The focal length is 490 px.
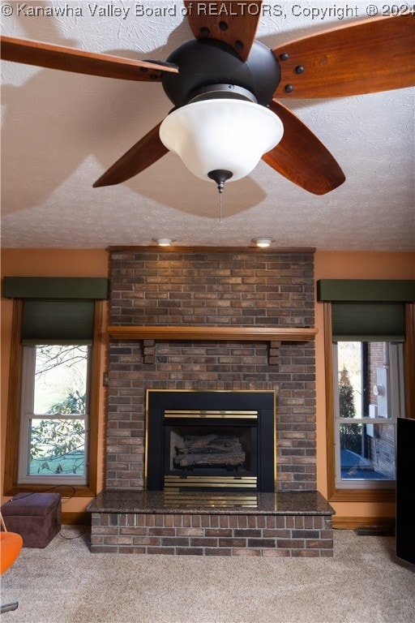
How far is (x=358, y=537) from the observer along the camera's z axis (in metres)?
3.76

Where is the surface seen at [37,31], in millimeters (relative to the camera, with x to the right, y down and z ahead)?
(-480, -792, 1379)

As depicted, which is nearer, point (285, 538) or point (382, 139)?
point (382, 139)

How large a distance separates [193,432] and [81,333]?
4.13ft

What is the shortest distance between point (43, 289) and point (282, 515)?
8.43ft

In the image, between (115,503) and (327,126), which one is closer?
(327,126)

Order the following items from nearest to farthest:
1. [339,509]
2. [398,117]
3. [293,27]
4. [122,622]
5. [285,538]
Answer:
[293,27] → [398,117] → [122,622] → [285,538] → [339,509]

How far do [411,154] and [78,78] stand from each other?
1456 mm

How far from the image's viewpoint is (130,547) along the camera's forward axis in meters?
3.41

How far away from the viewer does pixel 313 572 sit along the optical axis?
3.13 meters

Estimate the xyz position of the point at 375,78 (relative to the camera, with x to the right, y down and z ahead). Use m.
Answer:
(0.40, -0.55, 1.15)

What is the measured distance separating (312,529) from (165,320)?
6.28ft

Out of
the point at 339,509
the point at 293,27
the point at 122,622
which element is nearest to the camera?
the point at 293,27

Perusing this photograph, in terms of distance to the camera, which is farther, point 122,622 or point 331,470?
point 331,470

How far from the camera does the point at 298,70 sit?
1149mm

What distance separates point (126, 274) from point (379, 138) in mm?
2533

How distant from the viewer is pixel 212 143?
1.10 metres

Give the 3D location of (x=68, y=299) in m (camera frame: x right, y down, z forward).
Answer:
(-1.18, -0.10, 4.12)

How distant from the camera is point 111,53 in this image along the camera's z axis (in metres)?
1.50

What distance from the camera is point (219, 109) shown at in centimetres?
104

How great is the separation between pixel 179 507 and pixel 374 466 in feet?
5.77

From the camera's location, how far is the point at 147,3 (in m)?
1.30

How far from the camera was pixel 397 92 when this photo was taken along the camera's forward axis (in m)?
1.66
